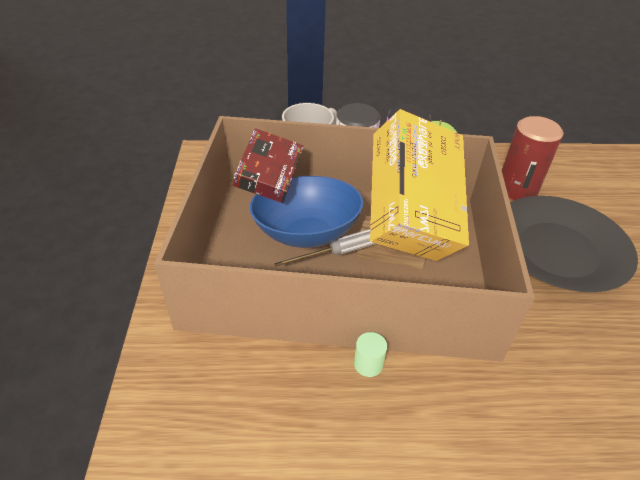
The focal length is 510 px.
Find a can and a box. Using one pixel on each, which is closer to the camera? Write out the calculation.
Can: at (530, 156), depth ~ 76.0 cm
Box: at (418, 188), depth ~ 57.5 cm
Comparison: 57.5 < 76.0
Answer: box
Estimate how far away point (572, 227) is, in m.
0.777
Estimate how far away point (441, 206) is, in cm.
58.2
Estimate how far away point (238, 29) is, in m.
3.170
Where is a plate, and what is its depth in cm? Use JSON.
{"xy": [573, 244], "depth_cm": 75.2}
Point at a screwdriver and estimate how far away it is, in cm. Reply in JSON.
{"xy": [340, 246], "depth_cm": 65.7}
